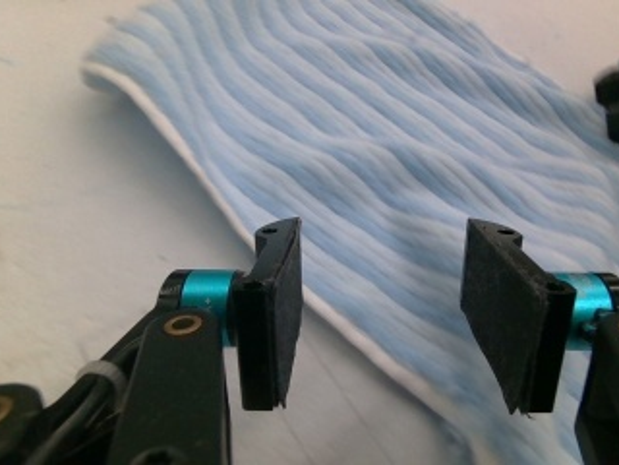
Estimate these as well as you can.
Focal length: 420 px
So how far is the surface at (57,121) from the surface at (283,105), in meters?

They're about 0.097 m apart.

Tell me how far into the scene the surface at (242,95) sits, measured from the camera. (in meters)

I'd estimate 0.202 m.

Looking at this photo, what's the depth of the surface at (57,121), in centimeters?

Its depth is about 18.6 cm.

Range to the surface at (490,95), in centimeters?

Maybe 23.5 cm.

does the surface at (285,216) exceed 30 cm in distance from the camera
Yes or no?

No

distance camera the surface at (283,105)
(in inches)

I'd estimate 8.0 in.

